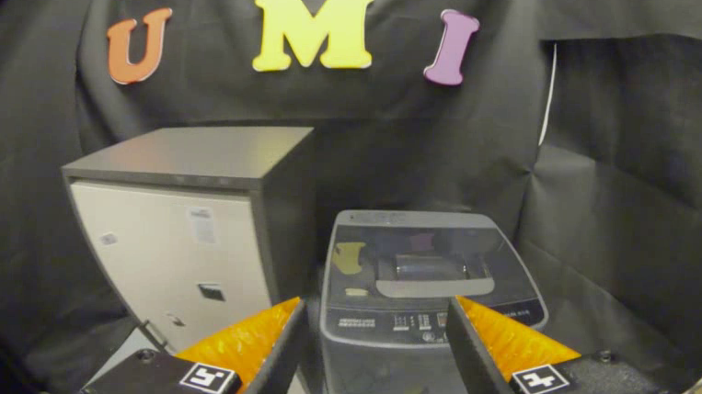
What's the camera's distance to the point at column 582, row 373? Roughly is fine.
Depth: 57 millimeters.
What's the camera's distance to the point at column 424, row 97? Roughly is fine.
Depth: 801 millimeters.
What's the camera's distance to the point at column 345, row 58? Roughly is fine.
Depth: 725 millimeters.
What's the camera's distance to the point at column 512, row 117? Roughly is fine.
Depth: 787 millimeters.
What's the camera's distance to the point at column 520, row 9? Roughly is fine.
Depth: 630 millimeters.
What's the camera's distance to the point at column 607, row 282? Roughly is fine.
Depth: 637 millimeters.
